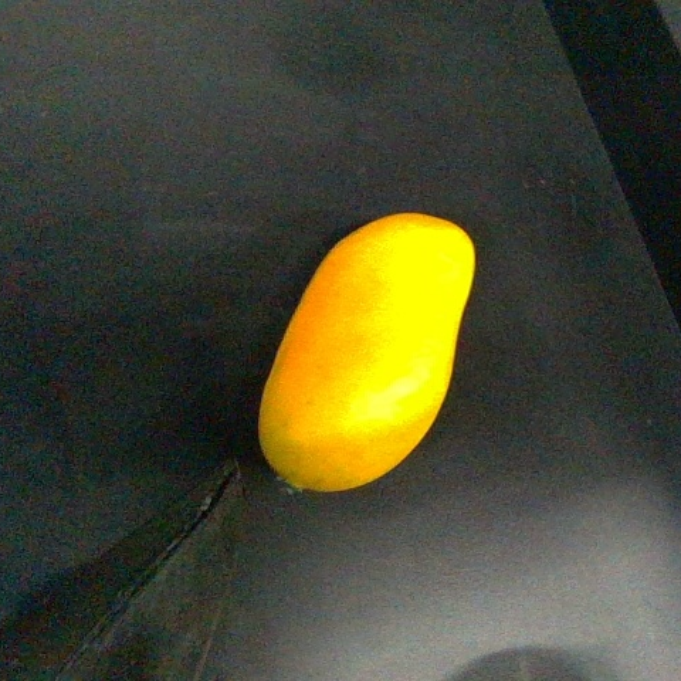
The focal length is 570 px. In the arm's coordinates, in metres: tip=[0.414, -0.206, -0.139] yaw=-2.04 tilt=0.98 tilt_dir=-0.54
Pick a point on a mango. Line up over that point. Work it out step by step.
Mango: at (359, 375)
Going straight down, the gripper lands at: (403, 546)
Error right in the image ≈ -0.020 m
Error up in the image ≈ 0.044 m
Image right, in the arm's axes = (cos(yaw), sin(yaw)) = (cos(-2.04), sin(-2.04)) = (-0.452, -0.892)
Image up, in the arm's axes = (-sin(yaw), cos(yaw)) = (0.892, -0.452)
Move = error right × image right + error up × image up = -0.020 × (-0.452, -0.892) + 0.044 × (0.892, -0.452) = (0.048, -0.002) m
Target = tip + move = (0.414, -0.206) + (0.048, -0.002) = (0.462, -0.208) m
Distance to move = √(0.048² + (-0.002)²) = 0.048 m
Lined up before the move (within 0.02 m)? 0.048 ≥ 0.02, so no
